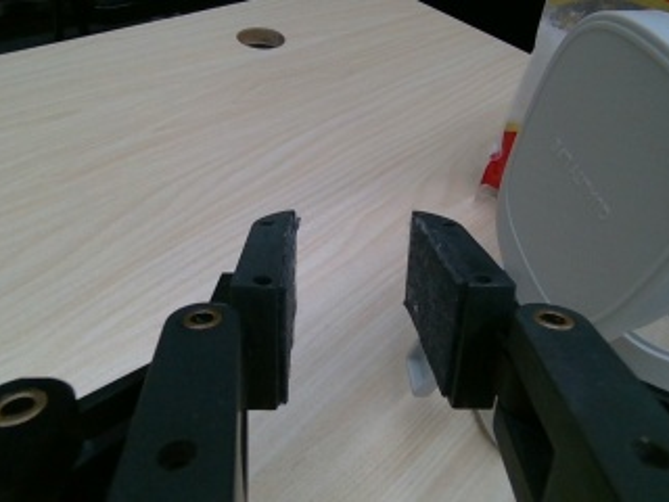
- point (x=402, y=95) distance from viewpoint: 16.7 in
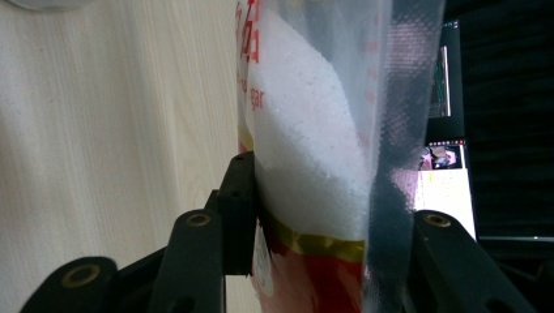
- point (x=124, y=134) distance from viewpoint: 8.3 in
